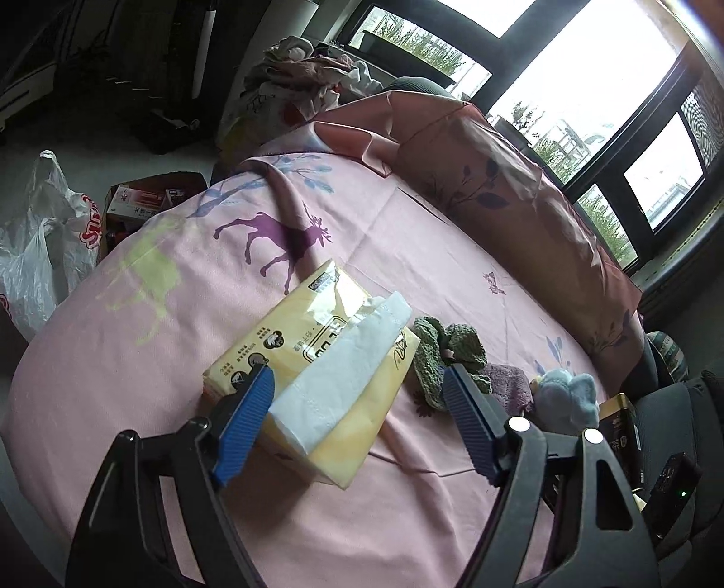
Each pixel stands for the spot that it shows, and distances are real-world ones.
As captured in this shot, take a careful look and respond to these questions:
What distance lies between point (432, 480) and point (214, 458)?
0.173m

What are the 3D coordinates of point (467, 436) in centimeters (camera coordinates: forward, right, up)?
(8.2, 3.6, -4.9)

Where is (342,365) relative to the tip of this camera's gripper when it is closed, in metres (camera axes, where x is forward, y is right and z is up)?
(0.001, -0.010, 0.001)

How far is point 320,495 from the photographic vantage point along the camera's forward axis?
13.7 centimetres

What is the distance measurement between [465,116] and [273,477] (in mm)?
611

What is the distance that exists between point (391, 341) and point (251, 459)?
0.357 ft

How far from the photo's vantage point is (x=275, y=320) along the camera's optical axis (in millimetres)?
136

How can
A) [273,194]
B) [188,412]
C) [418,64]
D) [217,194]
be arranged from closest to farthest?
1. [188,412]
2. [217,194]
3. [273,194]
4. [418,64]

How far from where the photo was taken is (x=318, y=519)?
12.6 centimetres

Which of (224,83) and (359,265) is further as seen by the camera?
(224,83)

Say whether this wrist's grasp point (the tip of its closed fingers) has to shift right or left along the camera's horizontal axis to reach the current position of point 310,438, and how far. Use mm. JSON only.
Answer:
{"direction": "left", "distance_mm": 21}

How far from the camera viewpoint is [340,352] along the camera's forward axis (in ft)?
0.442

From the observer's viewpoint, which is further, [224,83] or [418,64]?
[418,64]

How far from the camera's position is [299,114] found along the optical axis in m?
0.384

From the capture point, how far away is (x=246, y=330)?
17.2 cm

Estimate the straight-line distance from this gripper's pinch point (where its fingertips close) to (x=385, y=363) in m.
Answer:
0.032

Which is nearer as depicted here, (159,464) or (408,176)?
(159,464)

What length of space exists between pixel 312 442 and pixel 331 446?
0.016m

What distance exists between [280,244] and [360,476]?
0.636 ft

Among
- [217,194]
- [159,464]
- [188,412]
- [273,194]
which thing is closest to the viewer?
[159,464]

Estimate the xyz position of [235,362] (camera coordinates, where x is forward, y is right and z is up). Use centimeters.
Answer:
(11.2, -5.7, -3.0)

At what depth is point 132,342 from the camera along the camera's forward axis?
0.406ft

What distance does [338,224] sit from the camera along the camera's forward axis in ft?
0.941

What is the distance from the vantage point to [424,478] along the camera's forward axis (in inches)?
6.76

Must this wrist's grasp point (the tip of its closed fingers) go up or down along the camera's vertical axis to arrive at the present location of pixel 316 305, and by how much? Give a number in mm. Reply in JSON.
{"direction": "up", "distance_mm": 29}

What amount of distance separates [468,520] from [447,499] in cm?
4.1

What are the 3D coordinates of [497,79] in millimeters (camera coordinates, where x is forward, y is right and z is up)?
(739, 523, 845)
